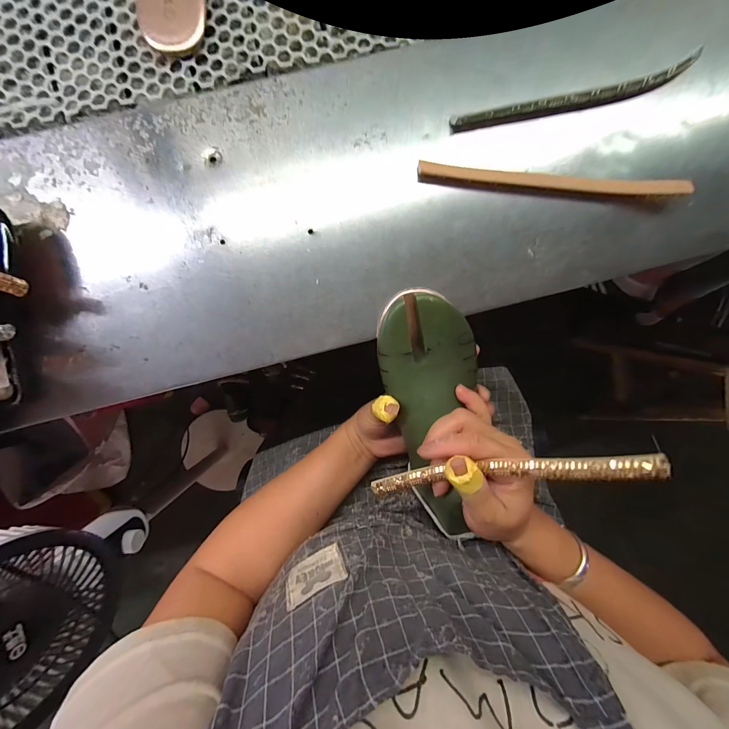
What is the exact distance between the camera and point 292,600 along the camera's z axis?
21.5cm

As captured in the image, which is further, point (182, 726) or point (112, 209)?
point (112, 209)

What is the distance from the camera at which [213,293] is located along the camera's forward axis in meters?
0.272

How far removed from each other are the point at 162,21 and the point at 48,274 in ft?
0.827

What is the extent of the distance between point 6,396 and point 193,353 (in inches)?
6.31

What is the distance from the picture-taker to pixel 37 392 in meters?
0.278

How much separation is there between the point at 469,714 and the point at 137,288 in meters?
0.369

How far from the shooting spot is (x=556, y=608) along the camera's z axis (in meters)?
0.209

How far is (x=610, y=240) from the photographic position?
0.283 m

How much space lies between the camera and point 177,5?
279 mm

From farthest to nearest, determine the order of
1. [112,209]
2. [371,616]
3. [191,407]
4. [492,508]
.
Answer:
1. [191,407]
2. [112,209]
3. [492,508]
4. [371,616]

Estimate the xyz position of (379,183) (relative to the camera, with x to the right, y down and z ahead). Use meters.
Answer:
(0.014, -0.160, 0.272)

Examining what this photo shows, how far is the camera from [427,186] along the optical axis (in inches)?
10.73

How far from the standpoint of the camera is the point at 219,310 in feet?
0.900

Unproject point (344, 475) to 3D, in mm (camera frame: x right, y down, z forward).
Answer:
(-22, 121, 334)

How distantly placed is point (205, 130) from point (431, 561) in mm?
411

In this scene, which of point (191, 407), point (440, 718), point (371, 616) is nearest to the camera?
point (440, 718)

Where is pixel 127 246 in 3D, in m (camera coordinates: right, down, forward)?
(-0.205, -0.102, 0.266)

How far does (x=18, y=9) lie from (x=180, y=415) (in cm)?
96.6

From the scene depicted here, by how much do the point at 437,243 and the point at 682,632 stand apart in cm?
39.5

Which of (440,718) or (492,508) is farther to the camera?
(492,508)

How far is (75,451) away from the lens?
89.6cm
